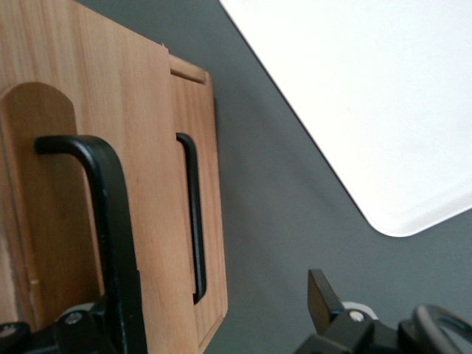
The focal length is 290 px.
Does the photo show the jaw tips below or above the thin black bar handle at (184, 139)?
below
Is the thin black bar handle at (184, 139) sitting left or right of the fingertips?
left
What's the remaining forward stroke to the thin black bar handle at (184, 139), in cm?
11.4
